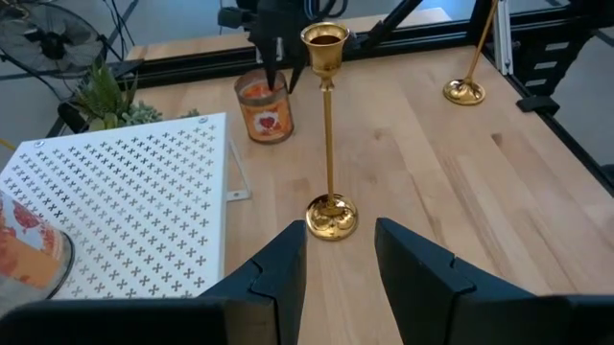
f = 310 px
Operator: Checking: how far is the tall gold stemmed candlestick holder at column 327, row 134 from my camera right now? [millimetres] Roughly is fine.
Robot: 277 millimeters
